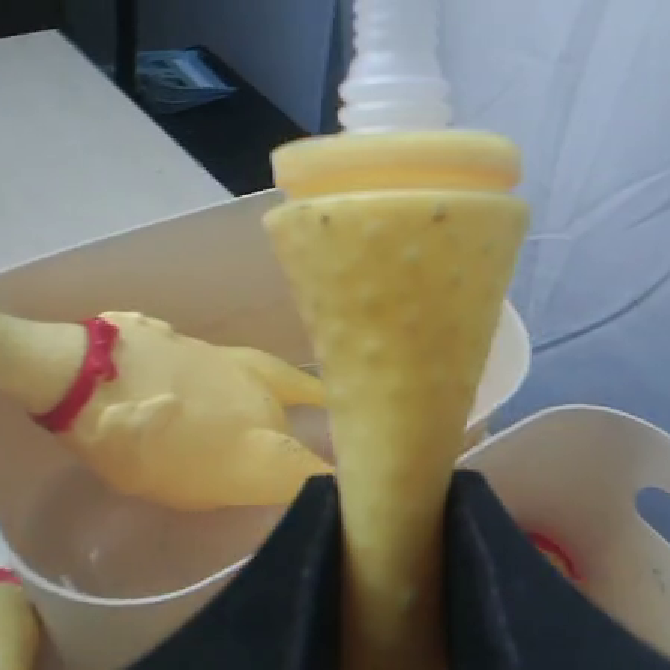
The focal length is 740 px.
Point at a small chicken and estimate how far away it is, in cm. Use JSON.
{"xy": [176, 416], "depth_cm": 33.2}
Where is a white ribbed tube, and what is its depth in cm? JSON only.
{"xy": [392, 89], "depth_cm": 9.7}
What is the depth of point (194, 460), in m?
0.340
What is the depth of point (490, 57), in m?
0.553
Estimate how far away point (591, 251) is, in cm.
54.0
